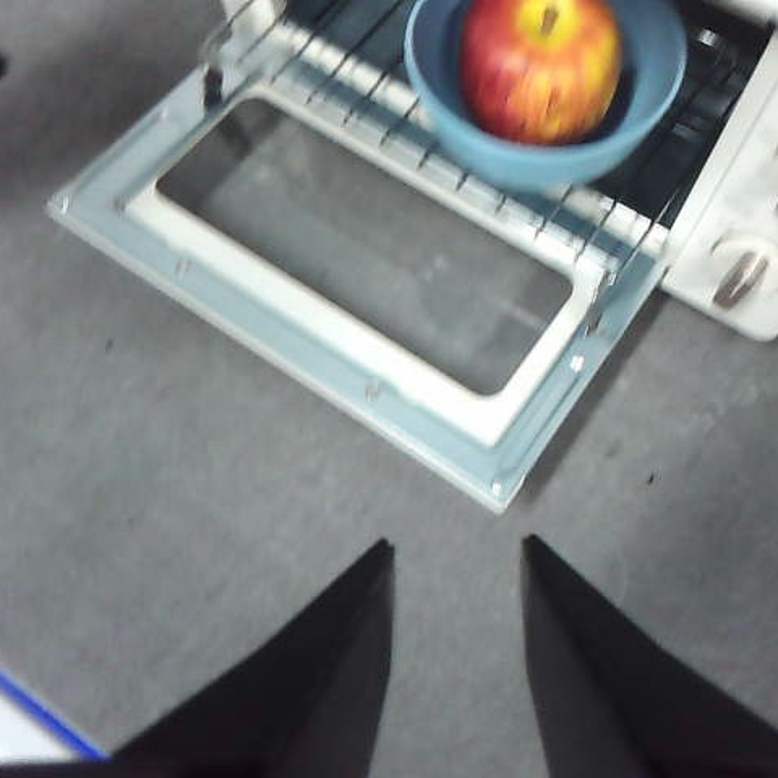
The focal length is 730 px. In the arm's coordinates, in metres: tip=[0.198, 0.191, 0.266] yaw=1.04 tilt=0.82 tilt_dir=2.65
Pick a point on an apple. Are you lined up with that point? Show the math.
Apple: pixel (540, 67)
Spot straight below the gripper: (468, 675)
Offset right in the image ≈ 0.029 m
Offset up in the image ≈ 0.225 m
Image right, in the arm's axes = (cos(yaw), sin(yaw)) = (cos(1.04), sin(1.04)) = (0.506, 0.862)
Image up, in the arm's axes = (-sin(yaw), cos(yaw)) = (-0.862, 0.506)
Move = offset right × image right + offset up × image up = 0.029 × (0.506, 0.862) + 0.225 × (-0.862, 0.506) = (-0.179, 0.139) m
Goal = tip + move = (0.198, 0.191) + (-0.179, 0.139) = (0.019, 0.330) m
Length of the move = √((-0.179)² + 0.139²) = 0.227 m
Lined up (within 0.02 m)? 0.227 ≥ 0.02, so no
